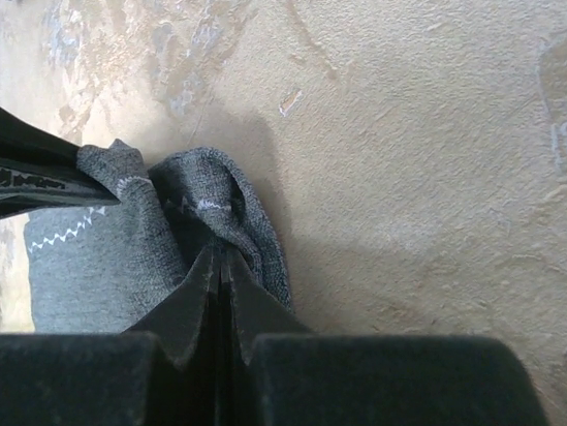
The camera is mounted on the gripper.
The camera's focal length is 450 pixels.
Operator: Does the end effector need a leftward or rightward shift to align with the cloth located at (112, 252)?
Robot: Left.
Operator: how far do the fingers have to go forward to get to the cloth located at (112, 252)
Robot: 34 mm.
